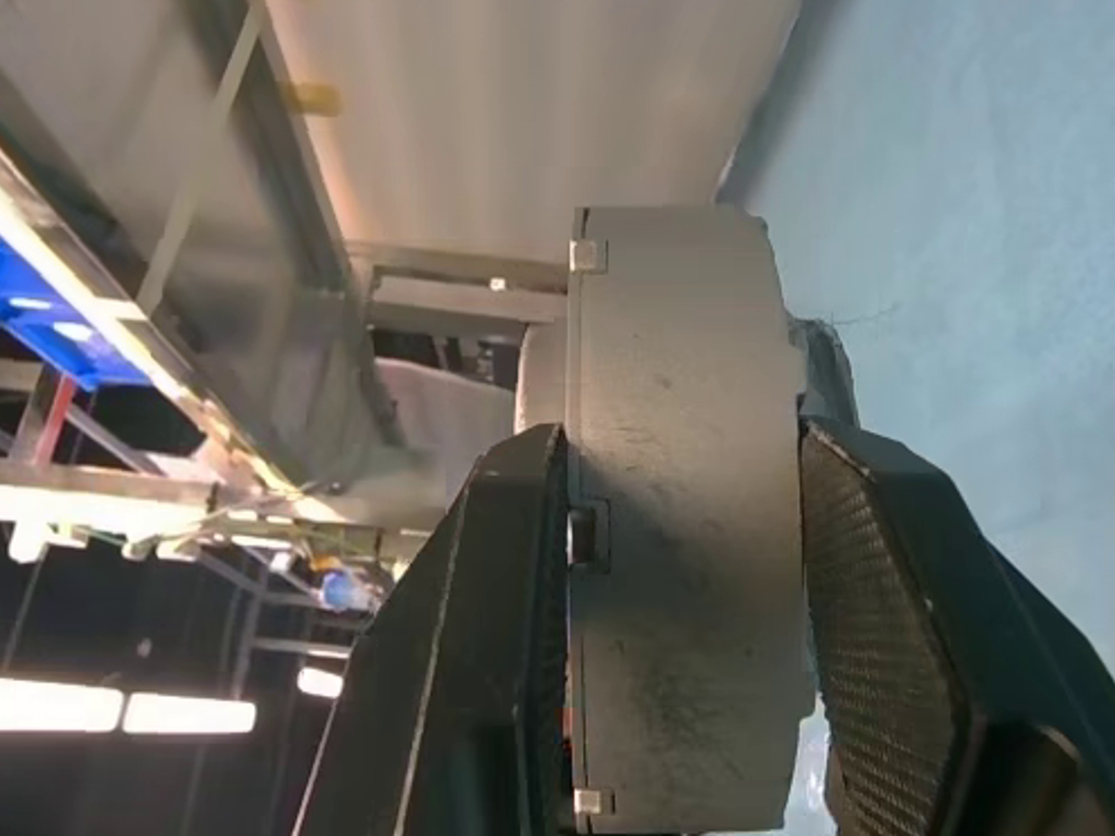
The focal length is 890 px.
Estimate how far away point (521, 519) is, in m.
0.076
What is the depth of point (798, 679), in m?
0.094
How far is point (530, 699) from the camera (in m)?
0.061
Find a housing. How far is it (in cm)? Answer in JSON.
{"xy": [681, 548], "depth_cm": 9.2}
